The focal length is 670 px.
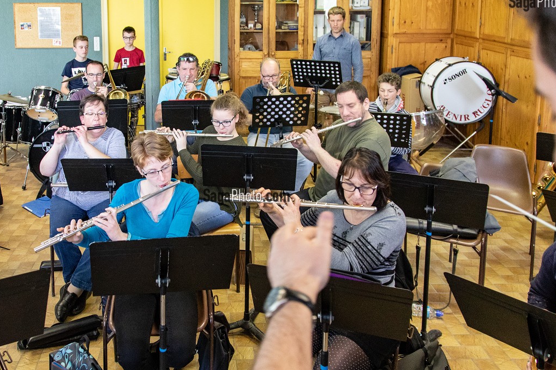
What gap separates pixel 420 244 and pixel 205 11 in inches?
238

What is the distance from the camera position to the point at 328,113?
254 inches

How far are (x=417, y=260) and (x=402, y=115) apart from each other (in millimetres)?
1010

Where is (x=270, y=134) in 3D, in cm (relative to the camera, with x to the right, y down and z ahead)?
(-6, -43, 577)

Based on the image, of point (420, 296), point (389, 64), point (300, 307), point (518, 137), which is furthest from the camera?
point (389, 64)

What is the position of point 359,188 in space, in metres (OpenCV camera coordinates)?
(0.38, 0.02, 3.15)

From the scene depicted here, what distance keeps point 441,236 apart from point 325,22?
5947mm

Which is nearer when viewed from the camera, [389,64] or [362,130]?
[362,130]

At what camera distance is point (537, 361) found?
2.15 m

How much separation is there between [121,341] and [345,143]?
83.5 inches

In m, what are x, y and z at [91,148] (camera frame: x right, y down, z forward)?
(-1.20, -0.24, 4.25)

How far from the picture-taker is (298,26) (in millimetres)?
9481

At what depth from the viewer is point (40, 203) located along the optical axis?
4.29 m

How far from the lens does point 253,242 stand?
5044 mm

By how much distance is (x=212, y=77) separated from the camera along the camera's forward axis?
8.39 meters

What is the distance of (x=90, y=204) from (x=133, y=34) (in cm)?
543

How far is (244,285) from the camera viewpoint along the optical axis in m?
4.25

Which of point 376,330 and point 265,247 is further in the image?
point 265,247

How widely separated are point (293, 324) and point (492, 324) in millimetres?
1616

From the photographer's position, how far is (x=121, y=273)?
8.58 feet

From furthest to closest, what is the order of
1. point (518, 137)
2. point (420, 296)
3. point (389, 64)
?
point (389, 64)
point (518, 137)
point (420, 296)

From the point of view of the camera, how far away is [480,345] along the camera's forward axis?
3.71m

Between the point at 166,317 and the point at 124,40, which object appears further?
the point at 124,40
